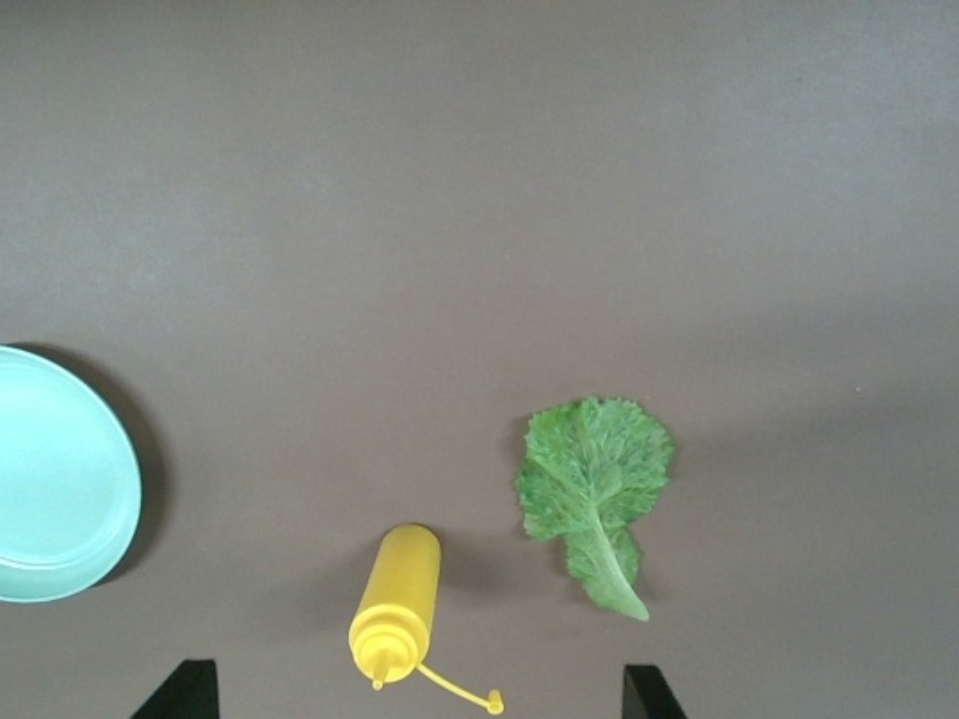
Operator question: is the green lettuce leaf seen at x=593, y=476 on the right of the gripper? yep
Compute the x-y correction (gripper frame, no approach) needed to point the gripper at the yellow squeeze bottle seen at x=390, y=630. left: 3.4 centimetres and down: 8.1 centimetres
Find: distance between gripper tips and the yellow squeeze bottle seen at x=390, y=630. about 23.8 centimetres
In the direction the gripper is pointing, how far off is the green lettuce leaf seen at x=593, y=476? about 33.7 centimetres
